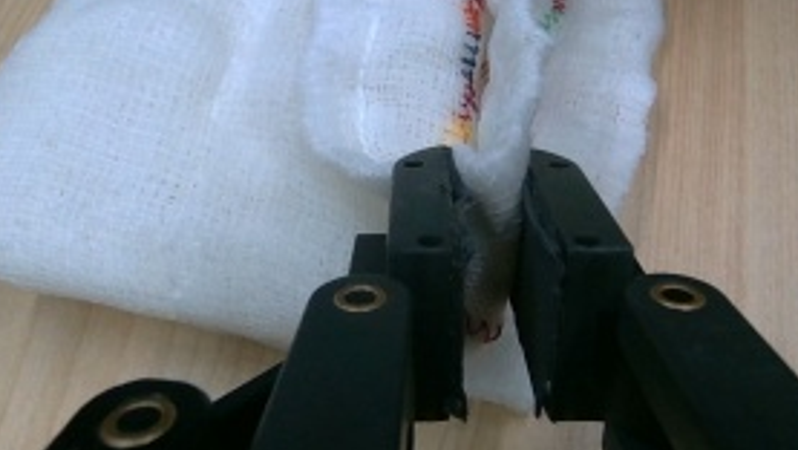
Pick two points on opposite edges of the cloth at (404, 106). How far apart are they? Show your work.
Real span ≈ 12.9 cm
Edge pixels: (44, 18), (634, 163)
Apparent span = sqrt((634 - 44)^2 + (163 - 18)^2) = 608 px
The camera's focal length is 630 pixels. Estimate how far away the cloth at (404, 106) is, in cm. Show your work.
Distance = focal length * real span / apparent span = 630 * 12.9 / 608 = 13.4 cm
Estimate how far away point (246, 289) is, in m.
0.107
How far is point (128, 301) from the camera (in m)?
0.113
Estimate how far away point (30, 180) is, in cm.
11.4
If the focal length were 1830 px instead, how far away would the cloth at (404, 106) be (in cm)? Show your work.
Distance = focal length * real span / apparent span = 1830 * 12.9 / 608 = 38.8 cm
